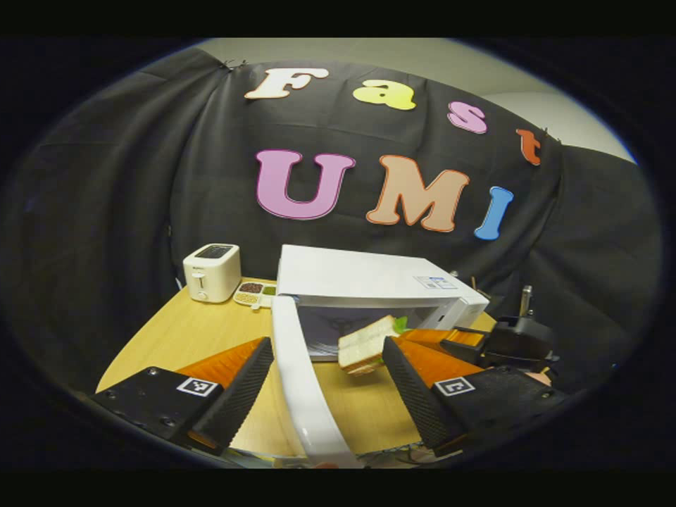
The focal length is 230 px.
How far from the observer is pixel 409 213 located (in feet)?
2.389

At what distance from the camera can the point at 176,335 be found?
39.0cm

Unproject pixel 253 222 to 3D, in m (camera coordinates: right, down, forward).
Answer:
(-0.286, -0.120, 0.722)

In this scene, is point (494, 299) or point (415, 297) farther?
point (494, 299)

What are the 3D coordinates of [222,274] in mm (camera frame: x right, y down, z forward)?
(-312, 65, 547)

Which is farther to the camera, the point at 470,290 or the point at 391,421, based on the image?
the point at 470,290

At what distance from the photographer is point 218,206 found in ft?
2.226

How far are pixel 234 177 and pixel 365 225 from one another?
481 mm

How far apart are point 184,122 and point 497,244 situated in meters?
1.336

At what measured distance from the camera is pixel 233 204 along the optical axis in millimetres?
689

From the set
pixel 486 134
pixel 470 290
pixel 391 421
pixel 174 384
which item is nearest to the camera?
pixel 174 384

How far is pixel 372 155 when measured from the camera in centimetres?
65.7

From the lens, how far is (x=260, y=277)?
78.6 cm

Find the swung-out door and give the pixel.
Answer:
[307,380]

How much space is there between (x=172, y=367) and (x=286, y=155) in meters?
0.724

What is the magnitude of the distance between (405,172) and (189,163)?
74.0cm

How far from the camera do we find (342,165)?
663mm

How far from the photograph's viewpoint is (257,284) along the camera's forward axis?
2.388 ft
